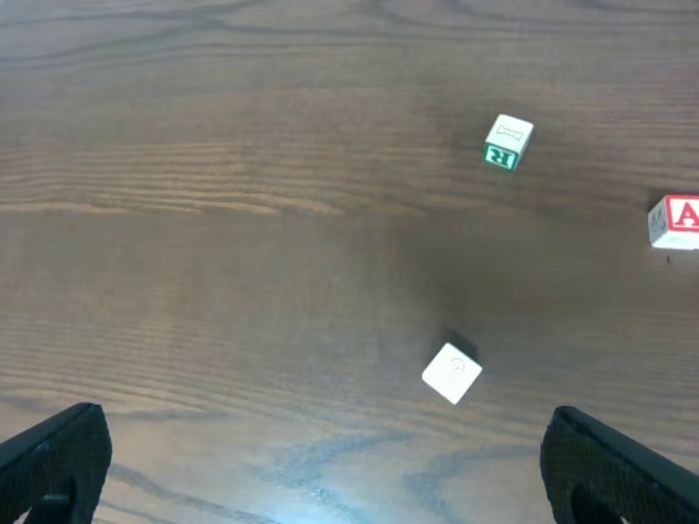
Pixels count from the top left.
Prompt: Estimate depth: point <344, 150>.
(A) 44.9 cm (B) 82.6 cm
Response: (A)

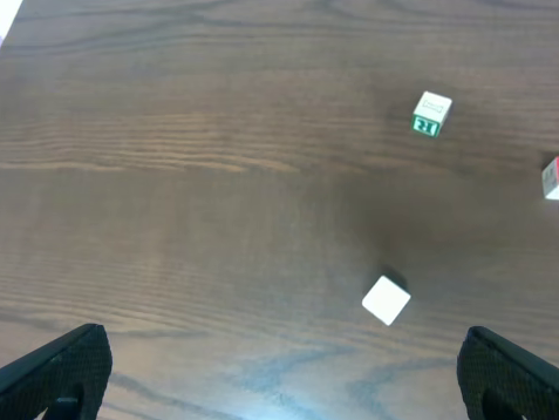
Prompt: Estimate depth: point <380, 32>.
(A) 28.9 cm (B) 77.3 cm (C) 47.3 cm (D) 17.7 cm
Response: (C)

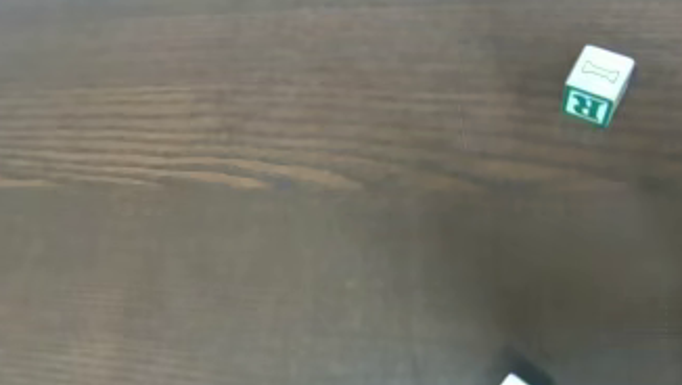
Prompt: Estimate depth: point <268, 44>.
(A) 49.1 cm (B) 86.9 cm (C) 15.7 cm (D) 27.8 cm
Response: (A)

